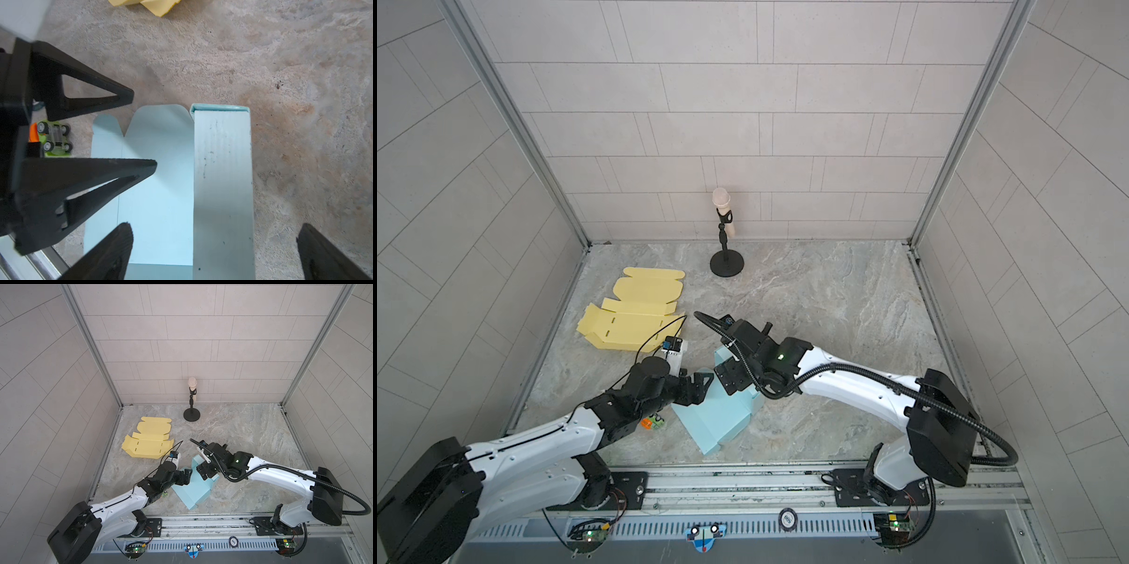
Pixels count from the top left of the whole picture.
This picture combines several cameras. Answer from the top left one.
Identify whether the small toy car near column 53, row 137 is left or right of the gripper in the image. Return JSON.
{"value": "left"}
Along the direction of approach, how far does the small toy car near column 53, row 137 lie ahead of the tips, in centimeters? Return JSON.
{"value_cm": 13.8}
